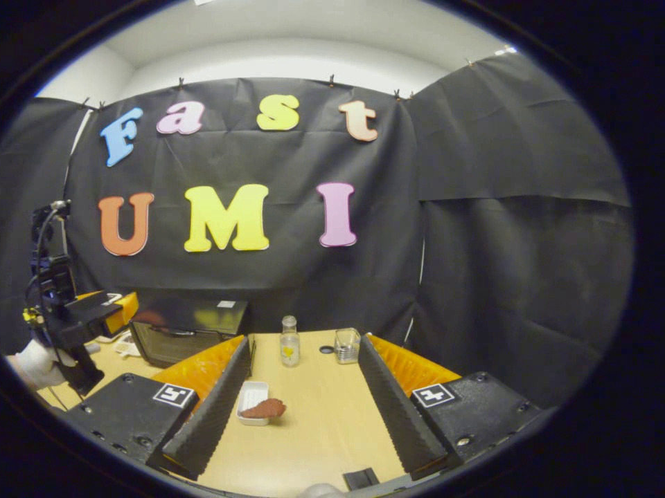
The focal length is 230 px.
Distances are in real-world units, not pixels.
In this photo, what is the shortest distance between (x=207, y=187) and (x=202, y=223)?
0.173 m

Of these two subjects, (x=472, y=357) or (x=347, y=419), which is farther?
(x=472, y=357)

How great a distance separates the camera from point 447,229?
872 millimetres

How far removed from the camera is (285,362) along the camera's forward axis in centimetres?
56.8

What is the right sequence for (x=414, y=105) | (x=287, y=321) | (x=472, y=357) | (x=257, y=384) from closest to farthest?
(x=257, y=384)
(x=287, y=321)
(x=472, y=357)
(x=414, y=105)

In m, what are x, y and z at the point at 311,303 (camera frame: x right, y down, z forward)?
(-0.086, 0.262, 0.912)

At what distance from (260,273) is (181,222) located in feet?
1.364

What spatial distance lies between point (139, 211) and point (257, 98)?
78.5cm

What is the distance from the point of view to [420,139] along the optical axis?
0.932m

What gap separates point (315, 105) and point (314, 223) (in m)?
0.650

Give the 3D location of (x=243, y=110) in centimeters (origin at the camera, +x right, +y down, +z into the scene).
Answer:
(-36.4, -71.1, 74.3)

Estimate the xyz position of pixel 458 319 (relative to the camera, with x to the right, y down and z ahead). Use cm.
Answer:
(54.4, 32.3, 78.2)

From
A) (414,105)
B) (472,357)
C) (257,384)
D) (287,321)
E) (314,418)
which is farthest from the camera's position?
(414,105)

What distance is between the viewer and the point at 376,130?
3.025 ft

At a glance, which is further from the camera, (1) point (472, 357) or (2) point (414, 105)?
(2) point (414, 105)

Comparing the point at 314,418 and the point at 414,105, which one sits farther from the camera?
the point at 414,105

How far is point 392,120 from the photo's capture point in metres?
0.917

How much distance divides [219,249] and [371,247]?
64.0 centimetres

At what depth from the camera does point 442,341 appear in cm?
84.5

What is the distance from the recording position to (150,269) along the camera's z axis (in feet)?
2.295

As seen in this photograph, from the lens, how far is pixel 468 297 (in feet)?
2.464

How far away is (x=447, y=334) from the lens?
0.831 meters

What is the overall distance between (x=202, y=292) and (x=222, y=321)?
1.197 feet
